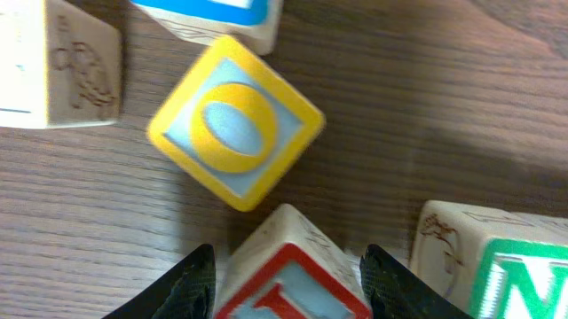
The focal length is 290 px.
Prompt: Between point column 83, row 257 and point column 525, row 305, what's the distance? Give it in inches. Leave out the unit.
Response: 5.3

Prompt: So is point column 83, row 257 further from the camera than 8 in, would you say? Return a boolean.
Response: false

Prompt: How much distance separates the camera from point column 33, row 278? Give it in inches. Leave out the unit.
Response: 3.9

